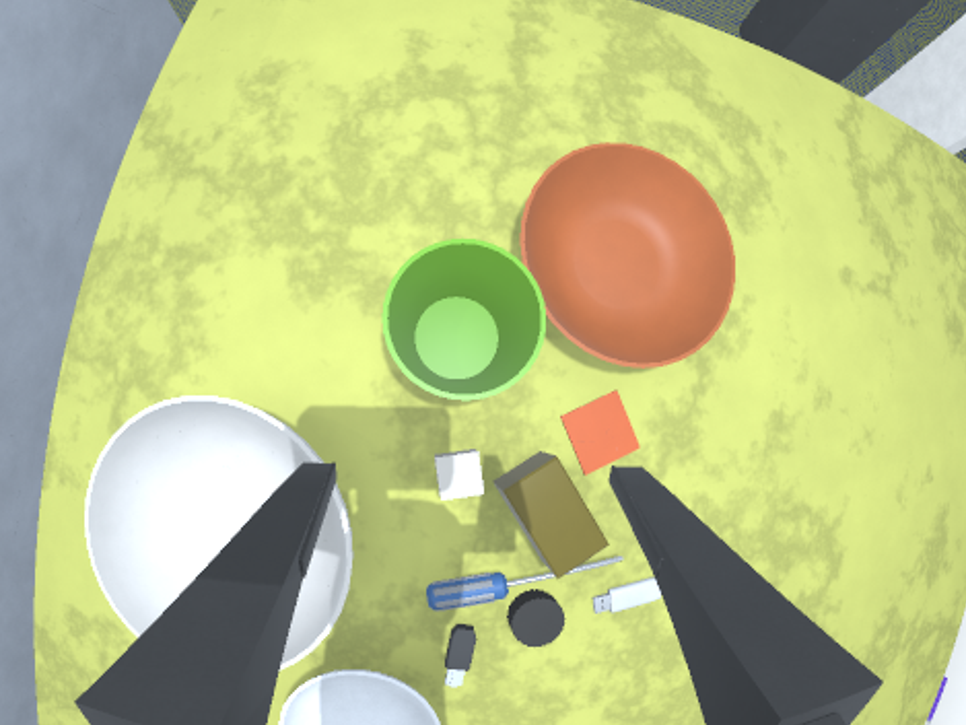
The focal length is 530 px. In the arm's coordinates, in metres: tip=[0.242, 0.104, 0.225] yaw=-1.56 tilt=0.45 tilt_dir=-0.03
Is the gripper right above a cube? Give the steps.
Cube: at (458, 474)
Going straight down, the gripper lands at: (442, 437)
Error right in the picture ~ 0.010 m
Error up in the picture ~ -0.023 m
Picture right, in the arm's axes = (cos(yaw), sin(yaw)) = (cos(-1.56), sin(-1.56)) = (0.011, -1.000)
Picture up, in the arm's axes = (-sin(yaw), cos(yaw)) = (1.000, 0.011)
Move = error right * picture right + error up * picture up = 0.010 * (0.011, -1.000) + (-0.023) * (1.000, 0.011) = (-0.023, -0.010) m
Goal = tip + move = (0.242, 0.104) + (-0.023, -0.010) = (0.219, 0.094) m
Length of the move = sqrt((-0.023)**2 + (-0.010)**2) = 0.025 m
Lined up (within 0.02 m)? 0.025 >= 0.02, so no
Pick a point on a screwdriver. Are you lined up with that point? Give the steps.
Screwdriver: at (485, 588)
Going straight down, the gripper lands at: (442, 437)
Error right in the picture ~ 0.031 m
Error up in the picture ~ -0.100 m
Picture right, in the arm's axes = (cos(yaw), sin(yaw)) = (cos(-1.56), sin(-1.56)) = (0.011, -1.000)
Picture up, in the arm's axes = (-sin(yaw), cos(yaw)) = (1.000, 0.011)
Move = error right * picture right + error up * picture up = 0.031 * (0.011, -1.000) + (-0.100) * (1.000, 0.011) = (-0.100, -0.032) m
Goal = tip + move = (0.242, 0.104) + (-0.100, -0.032) = (0.142, 0.072) m
Length of the move = sqrt((-0.100)**2 + (-0.032)**2) = 0.105 m
Lined up (within 0.02 m)? 0.105 >= 0.02, so no
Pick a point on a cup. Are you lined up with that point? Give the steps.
Cup: at (464, 320)
Going straight down, the gripper lands at: (442, 437)
Error right in the picture ~ 0.014 m
Error up in the picture ~ 0.079 m
Picture right, in the arm's axes = (cos(yaw), sin(yaw)) = (cos(-1.56), sin(-1.56)) = (0.011, -1.000)
Picture up, in the arm's axes = (-sin(yaw), cos(yaw)) = (1.000, 0.011)
Move = error right * picture right + error up * picture up = 0.014 * (0.011, -1.000) + 0.079 * (1.000, 0.011) = (0.079, -0.013) m
Goal = tip + move = (0.242, 0.104) + (0.079, -0.013) = (0.321, 0.091) m
Length of the move = sqrt(0.079**2 + (-0.013)**2) = 0.080 m
Lined up (within 0.02 m)? 0.080 >= 0.02, so no
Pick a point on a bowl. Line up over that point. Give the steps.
Bowl: at (196, 505)
Going straight down, the gripper lands at: (442, 437)
Error right in the picture ~ -0.173 m
Error up in the picture ~ -0.058 m
Picture right, in the arm's axes = (cos(yaw), sin(yaw)) = (cos(-1.56), sin(-1.56)) = (0.011, -1.000)
Picture up, in the arm's axes = (-sin(yaw), cos(yaw)) = (1.000, 0.011)
Move = error right * picture right + error up * picture up = -0.173 * (0.011, -1.000) + (-0.058) * (1.000, 0.011) = (-0.060, 0.172) m
Goal = tip + move = (0.242, 0.104) + (-0.060, 0.172) = (0.182, 0.276) m
Length of the move = sqrt((-0.060)**2 + 0.172**2) = 0.182 m
Lined up to begin with (within 0.02 m)? 0.182 >= 0.02, so no
